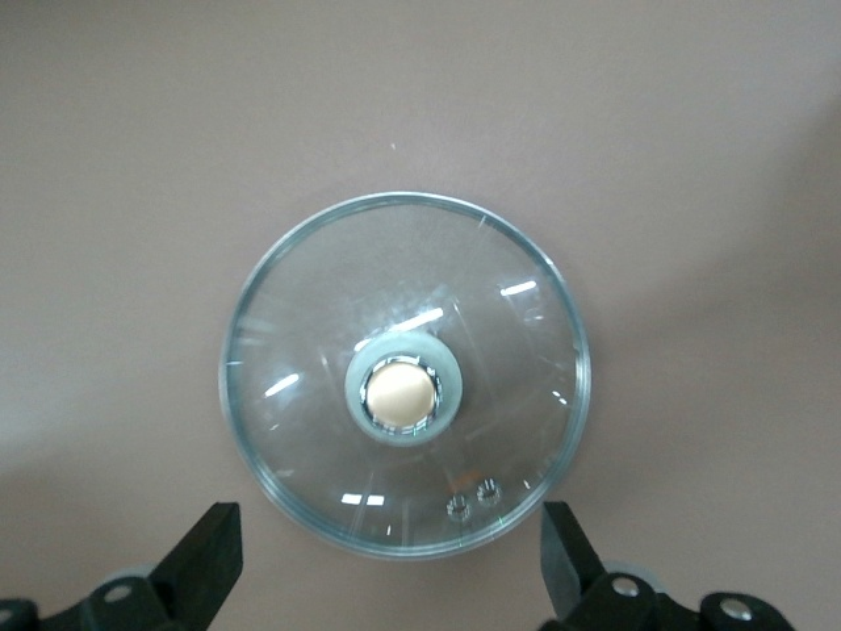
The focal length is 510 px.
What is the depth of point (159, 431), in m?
0.337
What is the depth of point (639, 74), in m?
0.325
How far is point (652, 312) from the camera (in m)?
0.329
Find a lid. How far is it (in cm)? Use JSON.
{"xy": [404, 373], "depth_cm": 28.1}
